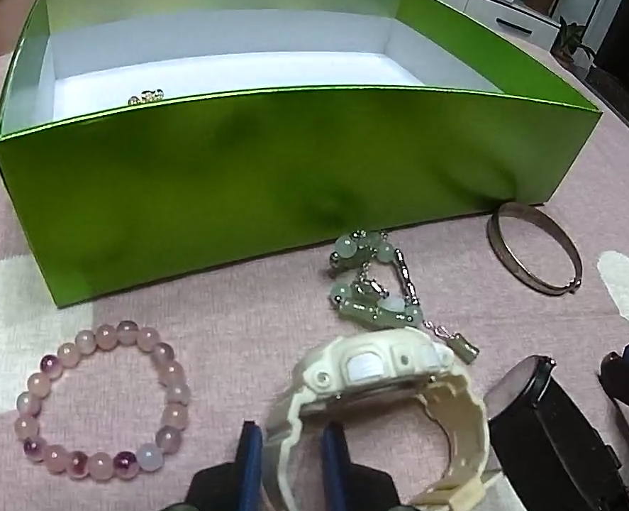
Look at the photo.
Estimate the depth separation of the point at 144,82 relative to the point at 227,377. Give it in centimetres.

11.9

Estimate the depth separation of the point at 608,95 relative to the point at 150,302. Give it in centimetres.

207.7

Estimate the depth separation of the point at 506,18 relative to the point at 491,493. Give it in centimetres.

165.7

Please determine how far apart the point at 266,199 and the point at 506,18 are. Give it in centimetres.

223.6

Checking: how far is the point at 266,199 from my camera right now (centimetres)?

14.8

